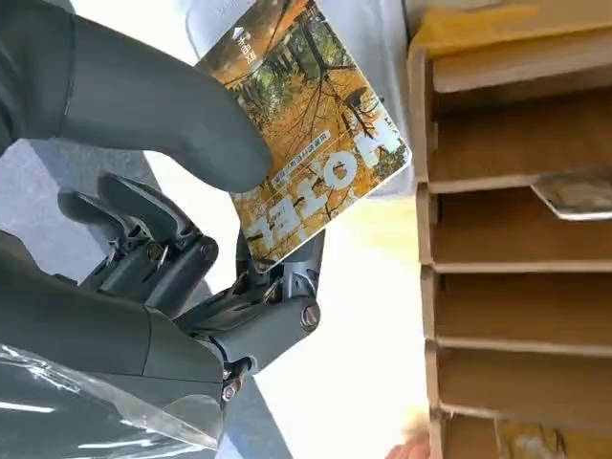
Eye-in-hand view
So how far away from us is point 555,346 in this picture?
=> About 12.7cm.
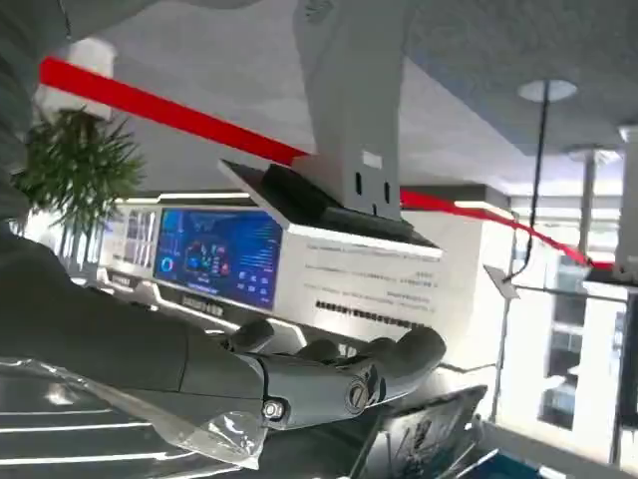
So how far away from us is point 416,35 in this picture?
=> About 211.1cm.
